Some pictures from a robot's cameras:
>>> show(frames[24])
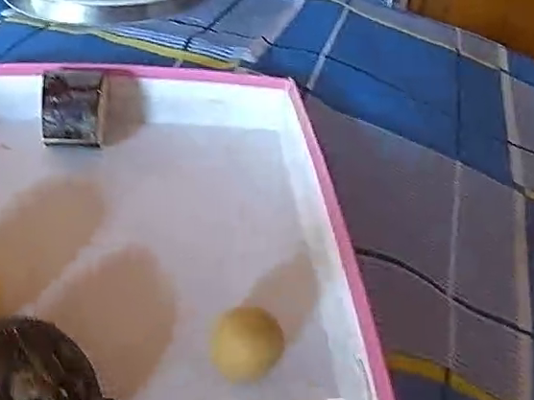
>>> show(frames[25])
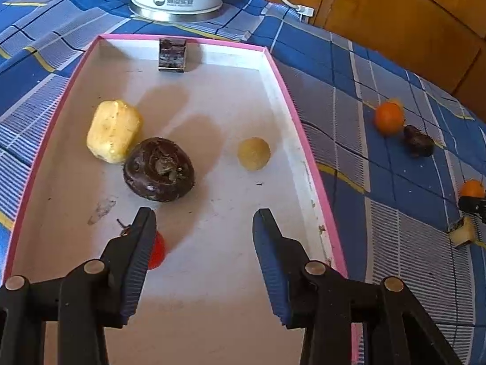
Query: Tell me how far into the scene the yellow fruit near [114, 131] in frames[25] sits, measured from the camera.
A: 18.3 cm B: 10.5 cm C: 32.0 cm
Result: A
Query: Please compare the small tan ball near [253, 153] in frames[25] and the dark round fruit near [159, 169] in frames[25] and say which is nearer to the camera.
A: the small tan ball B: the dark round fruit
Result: B
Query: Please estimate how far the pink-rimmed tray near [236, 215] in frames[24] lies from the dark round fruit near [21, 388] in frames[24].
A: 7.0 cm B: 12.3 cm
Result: B
